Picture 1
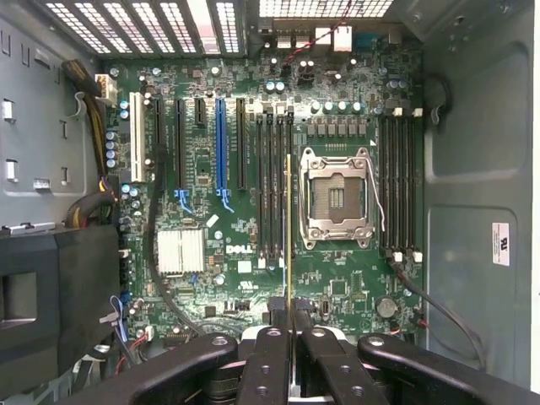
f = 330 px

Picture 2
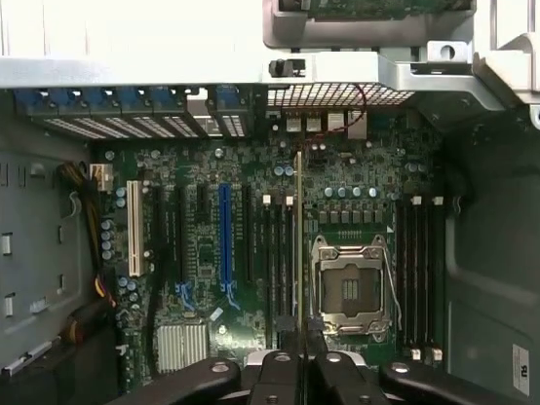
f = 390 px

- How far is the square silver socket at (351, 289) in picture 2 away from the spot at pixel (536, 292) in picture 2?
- 0.153 m.
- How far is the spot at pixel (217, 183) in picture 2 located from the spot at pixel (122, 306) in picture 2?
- 0.147 m.
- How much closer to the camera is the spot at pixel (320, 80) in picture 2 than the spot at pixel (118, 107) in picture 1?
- 0.121 m.
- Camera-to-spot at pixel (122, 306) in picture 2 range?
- 0.359 m.
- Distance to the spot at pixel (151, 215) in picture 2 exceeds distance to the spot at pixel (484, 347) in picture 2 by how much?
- 0.057 m.
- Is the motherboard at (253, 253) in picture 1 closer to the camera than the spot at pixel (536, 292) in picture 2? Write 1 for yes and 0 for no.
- 0
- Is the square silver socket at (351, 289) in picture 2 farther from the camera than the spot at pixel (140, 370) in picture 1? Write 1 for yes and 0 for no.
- 1
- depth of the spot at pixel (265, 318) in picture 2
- 0.358 m.
